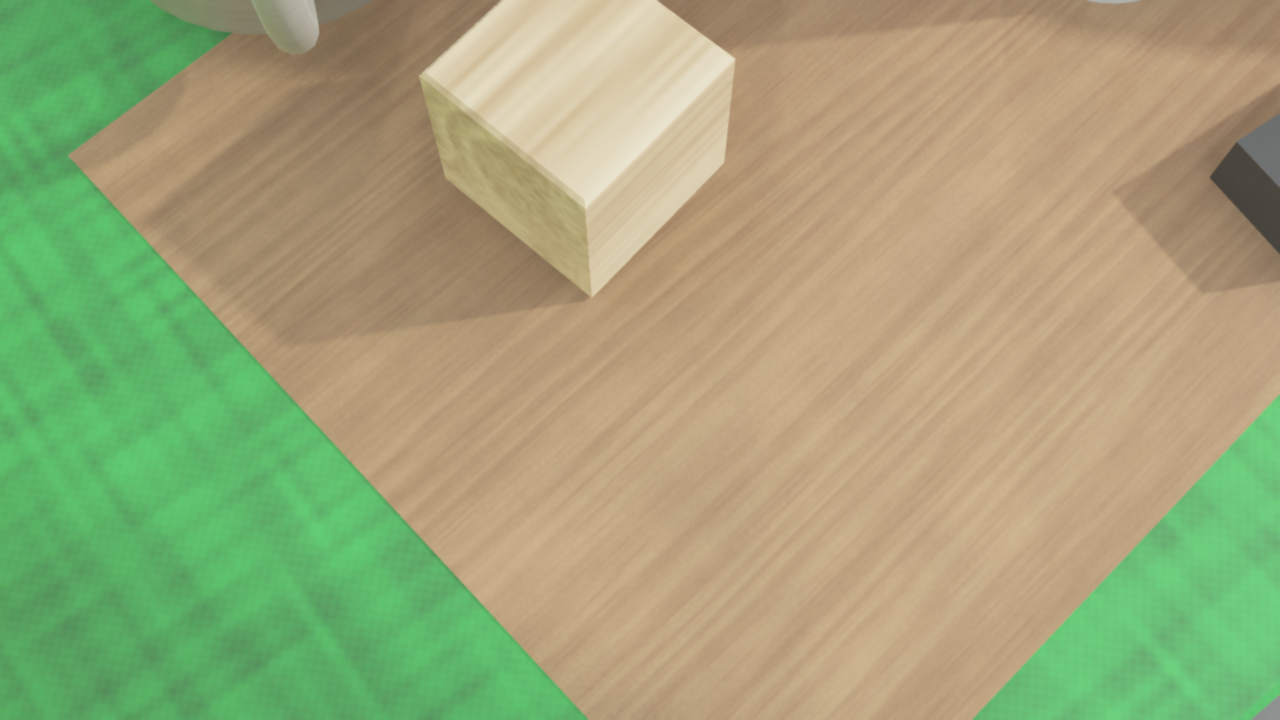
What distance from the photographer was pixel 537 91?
0.296 meters

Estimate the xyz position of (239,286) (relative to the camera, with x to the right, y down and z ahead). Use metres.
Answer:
(-0.090, -0.017, 0.330)

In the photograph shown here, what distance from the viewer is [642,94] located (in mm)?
296

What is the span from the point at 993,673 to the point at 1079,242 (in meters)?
0.101

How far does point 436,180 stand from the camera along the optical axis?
340 millimetres

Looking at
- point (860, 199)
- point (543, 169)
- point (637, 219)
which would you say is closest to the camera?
point (543, 169)

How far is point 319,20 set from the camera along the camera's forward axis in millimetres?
354

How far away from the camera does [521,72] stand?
297 mm

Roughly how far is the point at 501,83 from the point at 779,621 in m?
0.124

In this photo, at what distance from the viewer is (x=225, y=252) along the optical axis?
13.12 inches

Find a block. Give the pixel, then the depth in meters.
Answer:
[581,124], 0.293 meters

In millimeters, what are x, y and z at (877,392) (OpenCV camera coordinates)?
(52, 7, 321)

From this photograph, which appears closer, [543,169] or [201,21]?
[543,169]

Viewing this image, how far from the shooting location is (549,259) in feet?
1.080

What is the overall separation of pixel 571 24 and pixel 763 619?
12.9 cm

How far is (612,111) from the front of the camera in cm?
29.4

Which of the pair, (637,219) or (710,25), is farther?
(710,25)

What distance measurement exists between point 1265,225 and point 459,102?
183 mm
